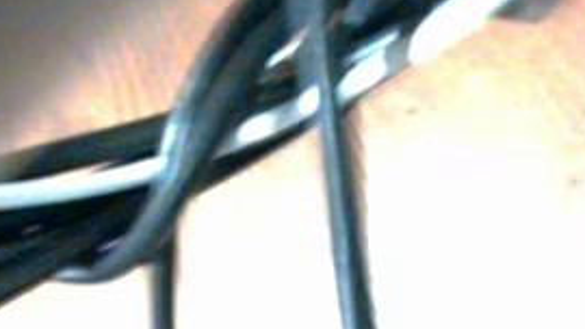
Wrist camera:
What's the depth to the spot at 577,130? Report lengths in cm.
around 20.4 cm
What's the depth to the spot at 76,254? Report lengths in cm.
around 11.3 cm
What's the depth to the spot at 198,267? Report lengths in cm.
around 28.2 cm
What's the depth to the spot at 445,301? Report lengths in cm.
around 21.7 cm
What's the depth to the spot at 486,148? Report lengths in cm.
around 22.0 cm
